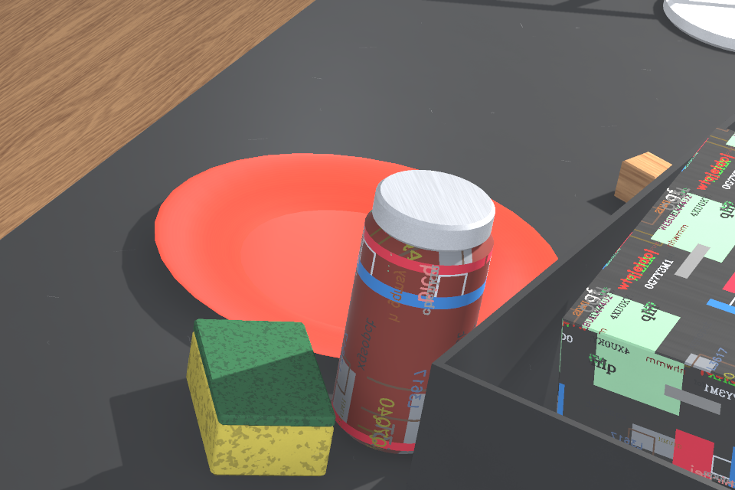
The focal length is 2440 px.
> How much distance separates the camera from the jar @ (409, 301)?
Around 120 centimeters
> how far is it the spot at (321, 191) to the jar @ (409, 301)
Around 28 centimeters
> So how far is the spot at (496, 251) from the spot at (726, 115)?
Around 31 centimeters
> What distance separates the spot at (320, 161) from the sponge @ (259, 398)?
Around 31 centimeters
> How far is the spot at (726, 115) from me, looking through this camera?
Around 168 centimeters
